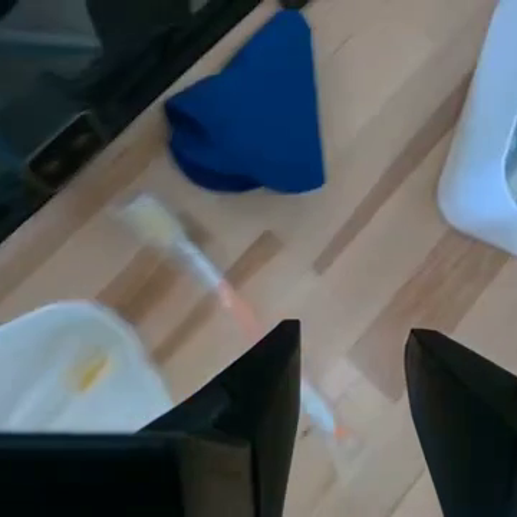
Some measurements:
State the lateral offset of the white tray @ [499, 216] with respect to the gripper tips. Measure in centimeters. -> Probably 9.0 cm to the right.
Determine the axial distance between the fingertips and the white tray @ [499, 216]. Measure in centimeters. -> Close to 14.6 cm.
